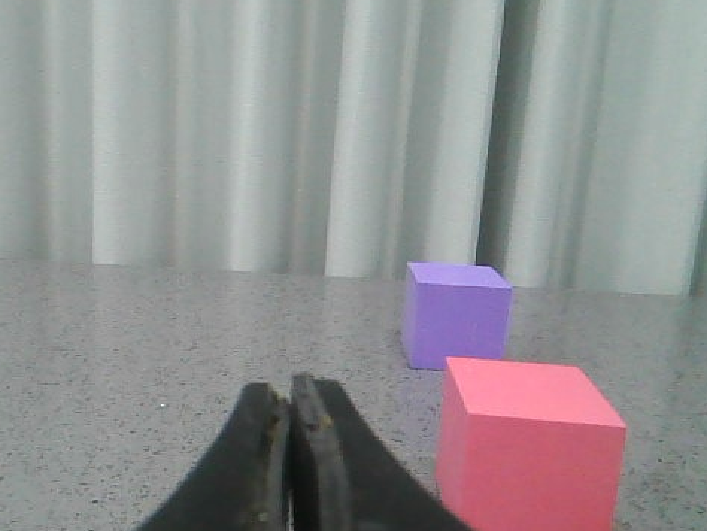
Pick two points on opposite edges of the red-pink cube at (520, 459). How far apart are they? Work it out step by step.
Real size: about 7.7 cm
Endpoints: (438, 451), (622, 469)
Size in the image = sqrt((622 - 438)^2 + (469 - 451)^2) = 185 px
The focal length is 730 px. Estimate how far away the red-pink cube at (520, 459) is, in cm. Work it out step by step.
Distance = focal length * real size / size in the image = 730 * 7.7 / 185 = 30.4 cm
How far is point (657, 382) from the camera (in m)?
0.489
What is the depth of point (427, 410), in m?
0.428
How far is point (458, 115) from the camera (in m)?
0.689
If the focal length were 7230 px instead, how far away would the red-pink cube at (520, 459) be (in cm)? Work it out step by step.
Distance = focal length * real size / size in the image = 7230 * 7.7 / 185 = 300.9 cm
